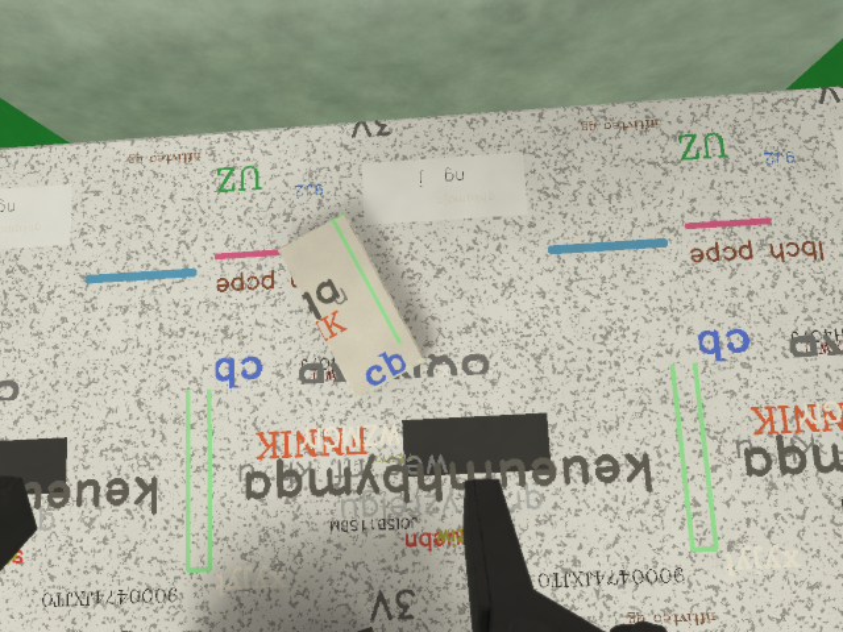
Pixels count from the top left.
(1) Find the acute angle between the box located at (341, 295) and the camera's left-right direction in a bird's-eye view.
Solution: 61°
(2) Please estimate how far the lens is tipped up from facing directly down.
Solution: 8°
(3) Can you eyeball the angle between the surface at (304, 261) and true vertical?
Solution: 90°
